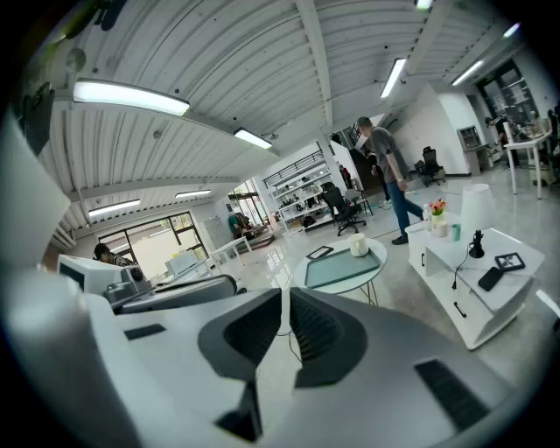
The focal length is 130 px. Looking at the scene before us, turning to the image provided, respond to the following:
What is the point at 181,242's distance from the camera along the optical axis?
13.818ft

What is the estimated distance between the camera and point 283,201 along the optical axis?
4.33m

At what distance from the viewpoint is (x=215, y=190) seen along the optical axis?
4922mm

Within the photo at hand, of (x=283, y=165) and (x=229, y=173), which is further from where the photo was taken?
(x=283, y=165)

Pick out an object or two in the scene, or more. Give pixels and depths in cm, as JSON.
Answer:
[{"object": "cup", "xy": [359, 245], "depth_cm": 54.9}]

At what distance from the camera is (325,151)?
3561 mm

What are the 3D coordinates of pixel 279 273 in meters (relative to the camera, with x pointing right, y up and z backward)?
(-0.088, -0.921, -2.302)

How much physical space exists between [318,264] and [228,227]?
18.242 feet

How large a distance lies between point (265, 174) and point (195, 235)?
154.64 inches

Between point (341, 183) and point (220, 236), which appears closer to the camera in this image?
point (341, 183)

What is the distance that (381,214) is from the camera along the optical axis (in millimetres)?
2630

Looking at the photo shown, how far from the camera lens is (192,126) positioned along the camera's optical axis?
1626 mm

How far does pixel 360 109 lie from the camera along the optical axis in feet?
9.41

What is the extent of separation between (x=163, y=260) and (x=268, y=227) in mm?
4163

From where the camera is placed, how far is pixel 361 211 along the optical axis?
3.46 meters

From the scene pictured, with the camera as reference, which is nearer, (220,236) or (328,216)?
(328,216)

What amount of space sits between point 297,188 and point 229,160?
6.967 feet

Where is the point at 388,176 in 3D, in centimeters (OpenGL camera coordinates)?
(120.6, 54.1, -126.1)
